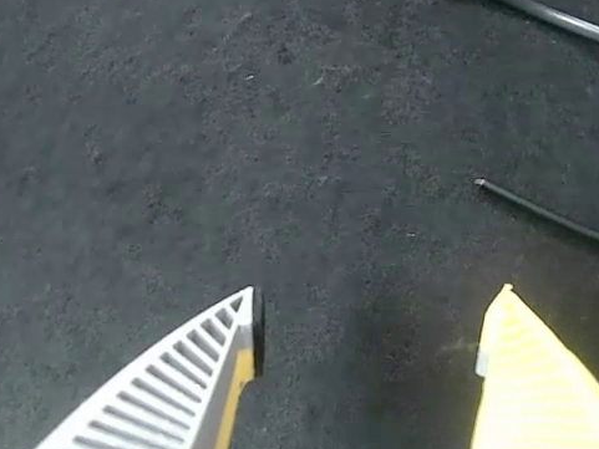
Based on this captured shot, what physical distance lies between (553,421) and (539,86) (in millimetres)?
130

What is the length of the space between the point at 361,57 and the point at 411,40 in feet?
0.06

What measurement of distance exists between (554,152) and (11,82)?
0.595ft

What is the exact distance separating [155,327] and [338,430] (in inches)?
2.48

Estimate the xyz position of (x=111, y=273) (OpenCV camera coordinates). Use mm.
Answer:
(-59, 15, 178)

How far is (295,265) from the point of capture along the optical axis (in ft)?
0.58

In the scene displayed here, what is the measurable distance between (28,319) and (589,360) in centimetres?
16.9

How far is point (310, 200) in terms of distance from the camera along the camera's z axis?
0.592 feet

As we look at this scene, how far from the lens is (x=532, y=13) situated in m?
0.19

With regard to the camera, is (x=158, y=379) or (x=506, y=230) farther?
(x=506, y=230)

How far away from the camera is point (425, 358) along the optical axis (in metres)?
0.17

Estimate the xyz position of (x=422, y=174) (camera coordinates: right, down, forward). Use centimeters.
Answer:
(3.9, -1.6, 18.1)

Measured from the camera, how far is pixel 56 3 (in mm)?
197

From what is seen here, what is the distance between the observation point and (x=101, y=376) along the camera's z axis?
0.17m

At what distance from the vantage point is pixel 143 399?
0.09m

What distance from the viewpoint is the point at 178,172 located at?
0.18 meters

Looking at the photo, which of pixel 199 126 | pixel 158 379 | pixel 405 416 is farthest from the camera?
pixel 199 126

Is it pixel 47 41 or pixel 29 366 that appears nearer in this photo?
pixel 29 366

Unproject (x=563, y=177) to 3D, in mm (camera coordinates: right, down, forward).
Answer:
(83, -15, 180)

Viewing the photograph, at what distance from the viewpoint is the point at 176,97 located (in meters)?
0.19

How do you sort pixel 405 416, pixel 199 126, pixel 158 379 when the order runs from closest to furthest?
pixel 158 379, pixel 405 416, pixel 199 126
